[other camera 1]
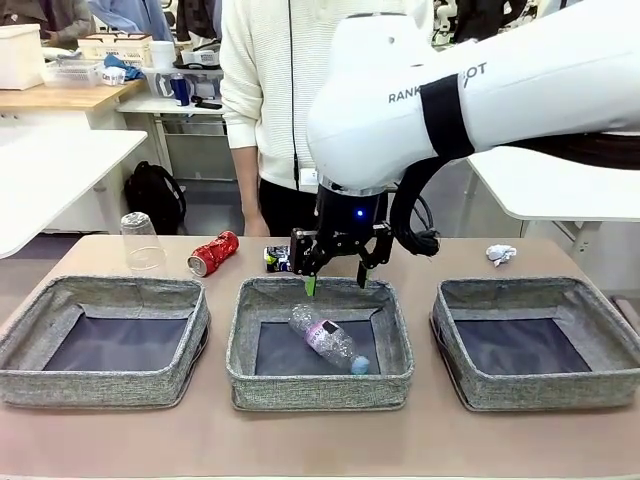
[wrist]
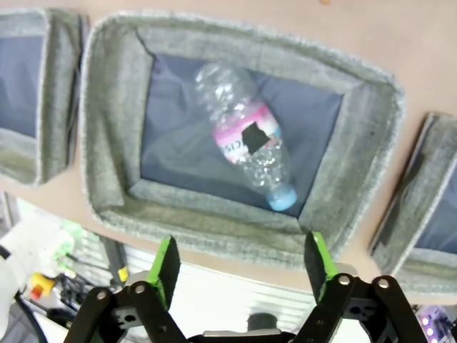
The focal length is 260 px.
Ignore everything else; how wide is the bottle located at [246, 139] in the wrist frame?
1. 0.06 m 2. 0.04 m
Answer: 1
